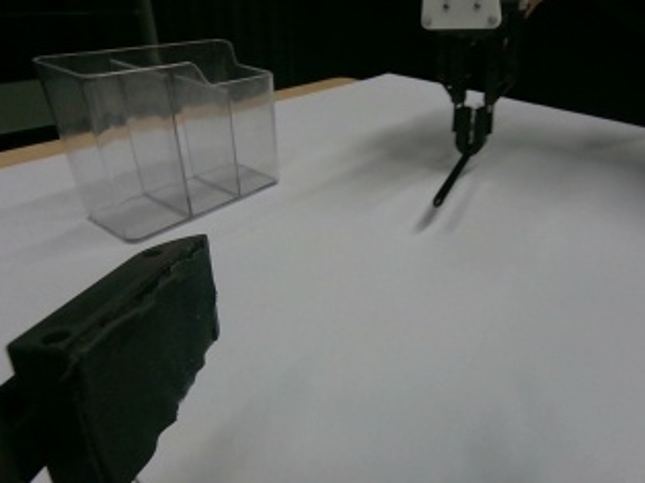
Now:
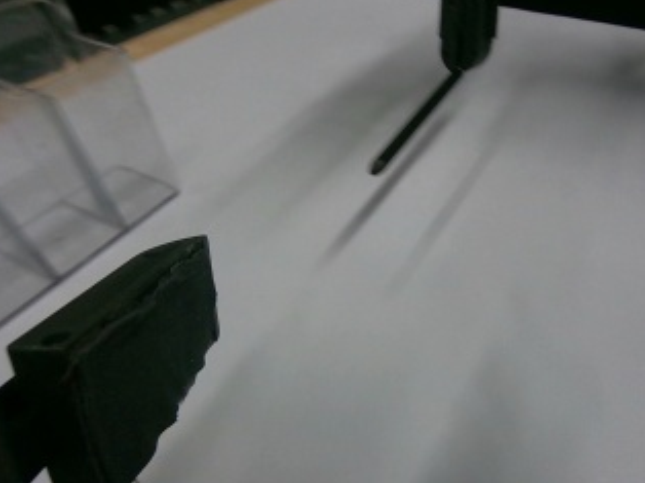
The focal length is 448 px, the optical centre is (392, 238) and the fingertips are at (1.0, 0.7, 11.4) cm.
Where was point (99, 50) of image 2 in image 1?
[253, 74]
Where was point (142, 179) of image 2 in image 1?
[250, 172]
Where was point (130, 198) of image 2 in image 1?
[246, 177]
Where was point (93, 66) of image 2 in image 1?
[249, 89]
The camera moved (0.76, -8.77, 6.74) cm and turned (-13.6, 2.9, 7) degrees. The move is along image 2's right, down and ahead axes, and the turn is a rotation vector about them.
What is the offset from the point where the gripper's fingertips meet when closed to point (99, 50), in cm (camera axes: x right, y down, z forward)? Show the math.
Match in image 1: (253, 74)
Lens distortion: small
Corrected for the turn = (253, 74) rotated by (13.6, -2.9, -7) degrees = (179, -42)
Shift in y = -42 - 50 = -92 px
Pixels from centre = -42 - 238 = -280 px
Depth = (focal length * move down - pixels from centre * move ahead) / shift = (448 * (-8.77) - (-280) * 6.74) / (-92) = (-3928.96 - (-1887.2)) / (-92) = -2041.76 / (-92) = 22.2 cm
Right of the camera ≈ -14.7 cm
Down from the camera ≈ -9.5 cm
From the fingertips = (right, down, depth) - fingertips = (-14.7, -9.5, 22.2) - (1.0, 0.7, 11.4) = (-15.7, -10.2, 10.8) cm
Between the fingers? no
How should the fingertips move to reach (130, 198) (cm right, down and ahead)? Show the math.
Match in image 1: (246, 177)
Lens distortion: small
Corrected for the turn = (246, 177) rotated by (13.6, -2.9, -7) degrees = (197, 83)
Shift in y = 83 - 198 = -115 px
Pixels from centre = 83 - 238 = -155 px
Depth = (focal length * move down - pixels from centre * move ahead) / shift = (448 * (-8.77) - (-155) * 6.74) / (-115) = (-3928.96 - (-1044.7)) / (-115) = -2884.26 / (-115) = 25.1 cm
Right of the camera = (x - centre x) * depth / focal length = (130 - 392) * 25.1 / 448 = -14.7 cm
Down from the camera = (y - centre y) * depth / focal length = (198 - 238) * 25.1 / 448 = -2.2 cm
From the fingertips = (right, down, depth) - fingertips = (-14.7, -2.2, 25.1) - (1.0, 0.7, 11.4) = (-15.7, -2.9, 13.7) cm
Between the fingers? no
